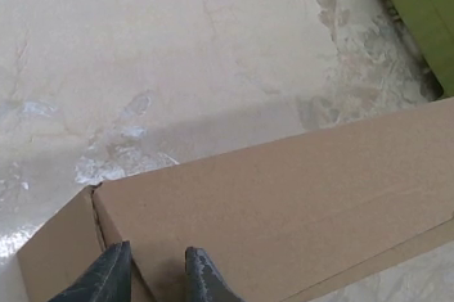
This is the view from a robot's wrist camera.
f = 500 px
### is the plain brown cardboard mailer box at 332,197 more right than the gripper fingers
Yes.

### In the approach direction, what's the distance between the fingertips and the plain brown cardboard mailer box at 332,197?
3.9 centimeters.

